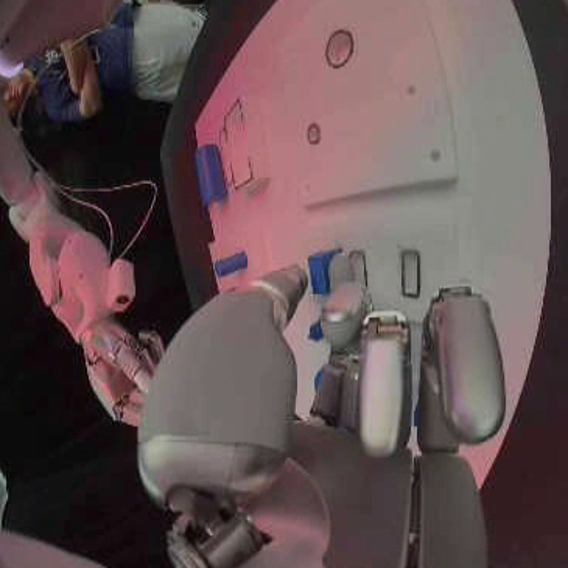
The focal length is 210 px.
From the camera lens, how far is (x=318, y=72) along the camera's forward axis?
0.392 feet

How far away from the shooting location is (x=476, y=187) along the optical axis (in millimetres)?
76

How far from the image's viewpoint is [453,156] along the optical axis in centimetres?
7.9

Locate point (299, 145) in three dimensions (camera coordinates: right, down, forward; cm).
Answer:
(1.1, -8.4, 14.9)

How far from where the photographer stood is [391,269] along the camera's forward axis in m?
0.120

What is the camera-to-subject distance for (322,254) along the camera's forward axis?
0.143 m

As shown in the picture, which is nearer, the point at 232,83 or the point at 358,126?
the point at 358,126

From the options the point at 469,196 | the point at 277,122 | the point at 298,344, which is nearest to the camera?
the point at 469,196

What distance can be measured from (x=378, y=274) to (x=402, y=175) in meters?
0.052

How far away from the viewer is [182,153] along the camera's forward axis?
0.365 metres

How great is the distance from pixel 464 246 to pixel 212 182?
249 millimetres

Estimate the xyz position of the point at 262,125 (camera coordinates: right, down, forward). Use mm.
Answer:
(-21, -117, 177)

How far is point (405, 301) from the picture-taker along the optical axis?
0.117m

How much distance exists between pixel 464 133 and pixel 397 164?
0.040 metres

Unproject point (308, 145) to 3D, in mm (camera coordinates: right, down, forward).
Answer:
(17, -81, 142)

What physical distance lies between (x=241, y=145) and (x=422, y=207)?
0.160 metres

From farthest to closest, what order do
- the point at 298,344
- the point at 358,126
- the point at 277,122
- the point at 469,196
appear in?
the point at 298,344 → the point at 277,122 → the point at 358,126 → the point at 469,196

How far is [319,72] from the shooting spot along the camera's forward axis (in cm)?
11.9

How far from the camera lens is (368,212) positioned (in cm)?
12.7

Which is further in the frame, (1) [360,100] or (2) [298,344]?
(2) [298,344]

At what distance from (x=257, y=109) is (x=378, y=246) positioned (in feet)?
0.481

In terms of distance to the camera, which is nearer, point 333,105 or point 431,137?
point 431,137

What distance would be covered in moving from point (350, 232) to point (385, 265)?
0.099 ft
